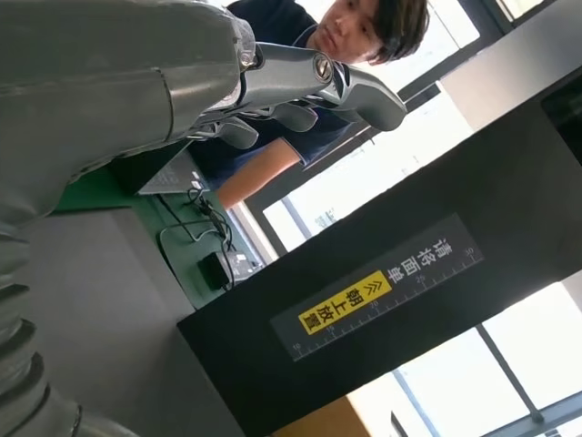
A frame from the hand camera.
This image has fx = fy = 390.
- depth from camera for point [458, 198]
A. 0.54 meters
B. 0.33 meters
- B
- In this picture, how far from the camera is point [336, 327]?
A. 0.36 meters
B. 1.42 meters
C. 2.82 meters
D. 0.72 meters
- A
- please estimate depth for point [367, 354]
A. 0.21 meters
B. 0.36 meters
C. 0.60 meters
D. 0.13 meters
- B
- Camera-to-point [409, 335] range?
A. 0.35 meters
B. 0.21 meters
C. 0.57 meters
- A
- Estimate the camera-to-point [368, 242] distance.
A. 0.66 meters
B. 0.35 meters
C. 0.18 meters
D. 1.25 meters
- B
